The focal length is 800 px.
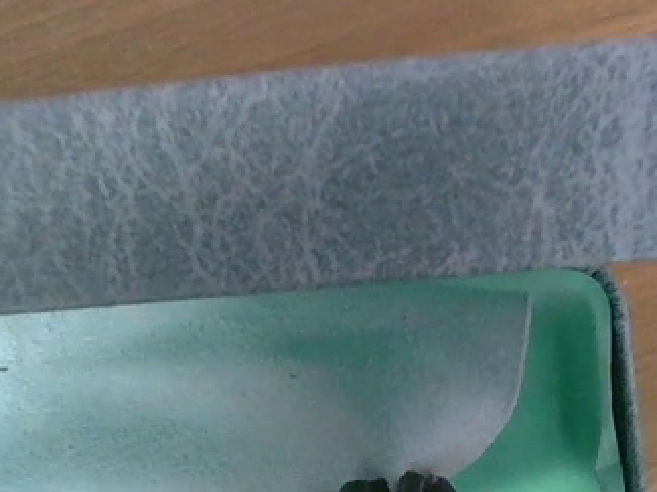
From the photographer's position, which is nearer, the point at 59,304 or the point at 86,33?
the point at 59,304

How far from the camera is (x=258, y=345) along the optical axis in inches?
3.81

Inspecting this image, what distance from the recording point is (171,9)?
150 millimetres

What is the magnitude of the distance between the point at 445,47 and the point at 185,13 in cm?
4.8

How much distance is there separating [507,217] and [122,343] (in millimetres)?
59

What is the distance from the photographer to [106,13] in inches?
5.98

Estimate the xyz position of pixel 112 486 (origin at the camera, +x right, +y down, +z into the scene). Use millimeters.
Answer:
(-27, 31, 103)

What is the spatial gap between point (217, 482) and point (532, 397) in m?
0.051

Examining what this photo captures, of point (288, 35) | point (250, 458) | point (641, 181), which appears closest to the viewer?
point (641, 181)

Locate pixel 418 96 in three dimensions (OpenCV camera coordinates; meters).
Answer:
(0.007, -0.011, 0.057)

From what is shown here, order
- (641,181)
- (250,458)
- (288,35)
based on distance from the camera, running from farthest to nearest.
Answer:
(288,35) > (250,458) > (641,181)

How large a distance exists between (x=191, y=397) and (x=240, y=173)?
4.8 centimetres

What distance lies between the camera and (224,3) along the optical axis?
0.148 m

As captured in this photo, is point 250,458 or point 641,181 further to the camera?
point 250,458

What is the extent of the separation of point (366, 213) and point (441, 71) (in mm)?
12

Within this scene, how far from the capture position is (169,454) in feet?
0.331

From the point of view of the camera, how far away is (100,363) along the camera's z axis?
10.1 centimetres

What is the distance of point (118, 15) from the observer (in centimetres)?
15.1

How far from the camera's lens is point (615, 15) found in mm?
135

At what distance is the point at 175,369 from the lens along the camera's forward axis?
0.325 ft

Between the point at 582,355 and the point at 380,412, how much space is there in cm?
4.0

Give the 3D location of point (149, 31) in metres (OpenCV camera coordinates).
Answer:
(-0.033, -0.040, 0.150)

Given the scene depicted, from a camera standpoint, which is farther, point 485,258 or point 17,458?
point 17,458
